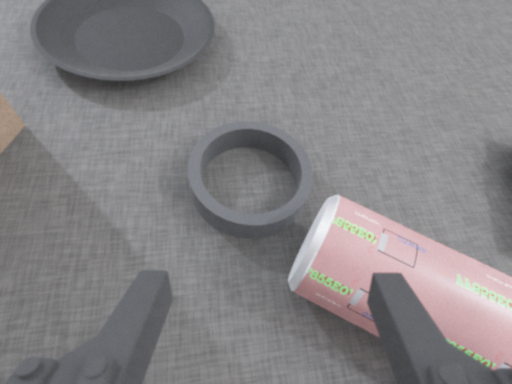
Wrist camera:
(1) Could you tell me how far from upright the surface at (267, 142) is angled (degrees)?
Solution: 0
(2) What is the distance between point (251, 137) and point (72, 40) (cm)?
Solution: 21
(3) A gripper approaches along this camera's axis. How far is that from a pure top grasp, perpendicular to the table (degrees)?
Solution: 31
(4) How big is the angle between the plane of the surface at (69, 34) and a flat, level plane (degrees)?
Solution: 26
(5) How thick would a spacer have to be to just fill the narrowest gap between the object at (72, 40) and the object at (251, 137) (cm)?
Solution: 8
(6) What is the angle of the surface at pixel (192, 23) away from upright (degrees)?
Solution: 62
